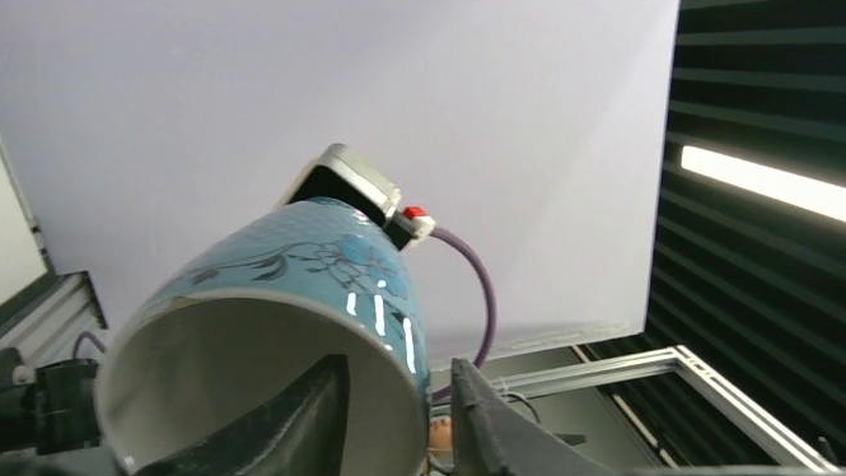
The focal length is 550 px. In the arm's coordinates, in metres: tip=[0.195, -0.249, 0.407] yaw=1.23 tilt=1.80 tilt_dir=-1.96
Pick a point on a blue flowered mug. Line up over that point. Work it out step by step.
Blue flowered mug: pixel (294, 295)
Going straight down, the gripper lands at: (114, 420)
Gap right in the picture ≈ 0.000 m
Gap up in the picture ≈ -0.037 m (measured in the arm's xy plane; from this camera angle, the point appears above the landing spot)
Picture right, in the arm's axes = (cos(yaw), sin(yaw)) = (cos(1.23), sin(1.23)) = (0.334, 0.942)
Picture up, in the arm's axes = (-sin(yaw), cos(yaw)) = (-0.942, 0.334)
Move = gap right × picture right + gap up × picture up = 0.000 × (0.334, 0.942) + (-0.037) × (-0.942, 0.334) = (0.035, -0.012) m
Goal = tip + move = (0.195, -0.249) + (0.035, -0.012) = (0.230, -0.261) m
Length of the move = √(0.035² + (-0.012)²) = 0.037 m
Lined up already (within 0.02 m)? 0.037 ≥ 0.02, so no
